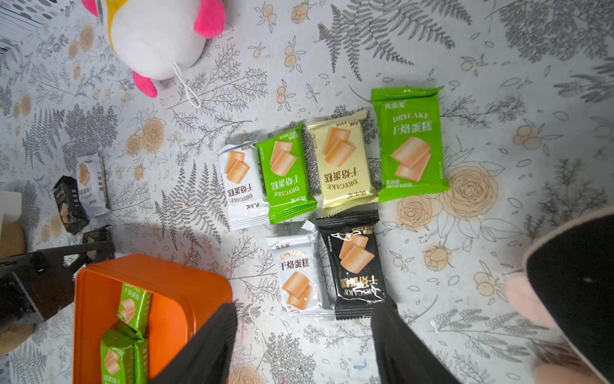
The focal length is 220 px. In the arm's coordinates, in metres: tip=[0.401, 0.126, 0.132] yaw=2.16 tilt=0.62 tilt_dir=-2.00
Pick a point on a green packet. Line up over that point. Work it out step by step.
Green packet: pixel (406, 107)
Going straight down, the gripper lands at: (344, 261)
Error right in the image ≈ 0.049 m
Error up in the image ≈ 0.116 m
Image right, in the arm's axes = (cos(yaw), sin(yaw)) = (cos(2.16), sin(2.16)) = (-0.556, 0.831)
Image up, in the arm's axes = (-sin(yaw), cos(yaw)) = (-0.831, -0.556)
Move = error right × image right + error up × image up = 0.049 × (-0.556, 0.831) + 0.116 × (-0.831, -0.556) = (-0.124, -0.024) m
Goal = tip + move = (0.401, 0.126) + (-0.124, -0.024) = (0.277, 0.102) m
Length of the move = √((-0.124)² + (-0.024)²) = 0.126 m
Lined up to begin with (within 0.02 m)? 0.126 ≥ 0.02, so no
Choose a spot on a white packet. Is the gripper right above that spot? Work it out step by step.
White packet: pixel (246, 197)
Going straight down, the gripper lands at: (344, 261)
Error right in the image ≈ -0.102 m
Error up in the image ≈ 0.050 m
Image right, in the arm's axes = (cos(yaw), sin(yaw)) = (cos(2.16), sin(2.16)) = (-0.556, 0.831)
Image up, in the arm's axes = (-sin(yaw), cos(yaw)) = (-0.831, -0.556)
Move = error right × image right + error up × image up = -0.102 × (-0.556, 0.831) + 0.050 × (-0.831, -0.556) = (0.015, -0.113) m
Goal = tip + move = (0.401, 0.126) + (0.015, -0.113) = (0.416, 0.013) m
Length of the move = √(0.015² + (-0.113)²) = 0.114 m
Lined up (within 0.02 m)? 0.114 ≥ 0.02, so no
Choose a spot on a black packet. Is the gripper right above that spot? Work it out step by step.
Black packet: pixel (361, 288)
Going straight down, the gripper lands at: (344, 261)
Error right in the image ≈ 0.014 m
Error up in the image ≈ -0.021 m
Image right, in the arm's axes = (cos(yaw), sin(yaw)) = (cos(2.16), sin(2.16)) = (-0.556, 0.831)
Image up, in the arm's axes = (-sin(yaw), cos(yaw)) = (-0.831, -0.556)
Move = error right × image right + error up × image up = 0.014 × (-0.556, 0.831) + (-0.021) × (-0.831, -0.556) = (0.010, 0.023) m
Goal = tip + move = (0.401, 0.126) + (0.010, 0.023) = (0.411, 0.149) m
Length of the move = √(0.010² + 0.023²) = 0.025 m
Lined up (within 0.02 m)? 0.025 ≥ 0.02, so no
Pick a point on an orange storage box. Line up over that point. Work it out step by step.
Orange storage box: pixel (190, 292)
Going straight down, the gripper lands at: (344, 261)
Error right in the image ≈ -0.147 m
Error up in the image ≈ -0.038 m
Image right, in the arm's axes = (cos(yaw), sin(yaw)) = (cos(2.16), sin(2.16)) = (-0.556, 0.831)
Image up, in the arm's axes = (-sin(yaw), cos(yaw)) = (-0.831, -0.556)
Move = error right × image right + error up × image up = -0.147 × (-0.556, 0.831) + (-0.038) × (-0.831, -0.556) = (0.113, -0.101) m
Goal = tip + move = (0.401, 0.126) + (0.113, -0.101) = (0.514, 0.025) m
Length of the move = √(0.113² + (-0.101)²) = 0.152 m
Lined up to begin with (within 0.02 m)? 0.152 ≥ 0.02, so no
